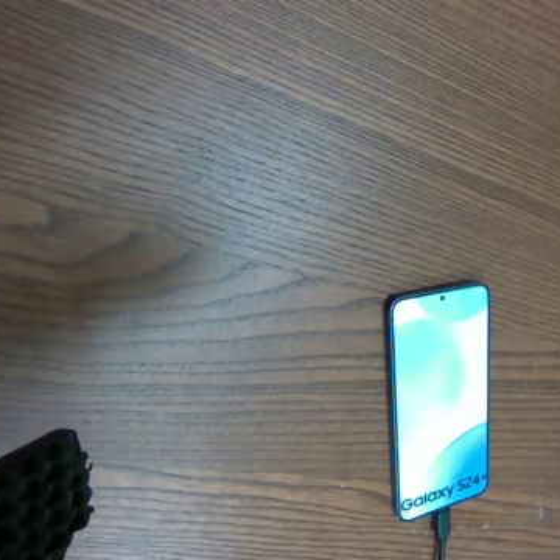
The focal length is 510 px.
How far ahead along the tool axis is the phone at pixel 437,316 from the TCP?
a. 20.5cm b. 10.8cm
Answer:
a. 20.5cm
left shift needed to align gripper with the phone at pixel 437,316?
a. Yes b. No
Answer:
b. No
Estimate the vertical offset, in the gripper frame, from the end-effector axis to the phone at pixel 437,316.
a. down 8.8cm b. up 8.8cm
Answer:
a. down 8.8cm
